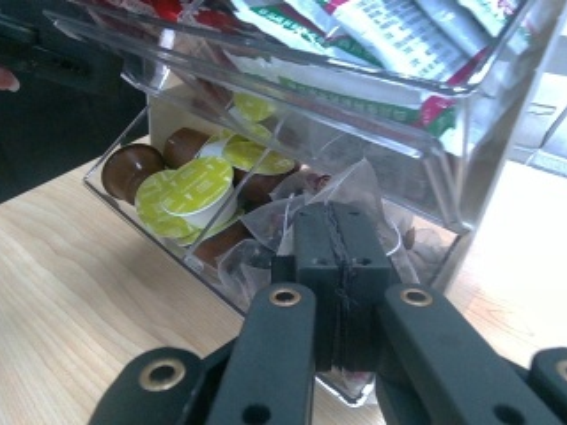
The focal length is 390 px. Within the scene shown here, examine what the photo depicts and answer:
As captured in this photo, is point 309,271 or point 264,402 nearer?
point 264,402

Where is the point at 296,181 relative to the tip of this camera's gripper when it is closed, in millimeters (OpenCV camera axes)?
(-2, -28, 152)

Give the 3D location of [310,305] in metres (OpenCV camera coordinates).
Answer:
(0.005, 0.017, 0.068)

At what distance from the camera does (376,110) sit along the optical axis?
0.130 meters

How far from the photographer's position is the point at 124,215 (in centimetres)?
26.5

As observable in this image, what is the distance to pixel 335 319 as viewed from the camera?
0.270ft

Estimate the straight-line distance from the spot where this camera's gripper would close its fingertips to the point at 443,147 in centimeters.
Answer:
5.6

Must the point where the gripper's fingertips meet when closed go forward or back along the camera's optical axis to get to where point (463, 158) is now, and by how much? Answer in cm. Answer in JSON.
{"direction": "forward", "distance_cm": 2.1}

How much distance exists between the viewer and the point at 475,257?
320mm

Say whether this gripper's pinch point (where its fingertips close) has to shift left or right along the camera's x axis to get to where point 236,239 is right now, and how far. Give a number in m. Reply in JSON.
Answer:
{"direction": "left", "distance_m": 0.043}

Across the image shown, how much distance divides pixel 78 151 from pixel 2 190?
222mm

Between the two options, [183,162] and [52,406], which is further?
[183,162]

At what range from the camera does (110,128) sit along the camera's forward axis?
119.7 centimetres

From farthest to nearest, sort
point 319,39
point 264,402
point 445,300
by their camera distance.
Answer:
point 319,39
point 445,300
point 264,402

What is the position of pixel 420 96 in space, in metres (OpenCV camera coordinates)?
(0.042, -0.035, 0.116)

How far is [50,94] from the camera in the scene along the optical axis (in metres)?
1.037

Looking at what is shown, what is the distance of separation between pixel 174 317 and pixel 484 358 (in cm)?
26.8

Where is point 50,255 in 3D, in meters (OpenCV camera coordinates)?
(-0.209, 0.039, 0.351)

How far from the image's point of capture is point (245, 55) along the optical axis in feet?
0.504

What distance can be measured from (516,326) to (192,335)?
23.2cm

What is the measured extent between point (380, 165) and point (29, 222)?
37.2cm

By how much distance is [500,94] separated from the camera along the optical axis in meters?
0.140

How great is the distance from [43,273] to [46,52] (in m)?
0.208

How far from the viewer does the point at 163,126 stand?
32.5 centimetres

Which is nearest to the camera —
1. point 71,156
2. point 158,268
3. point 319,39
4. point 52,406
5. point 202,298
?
point 319,39
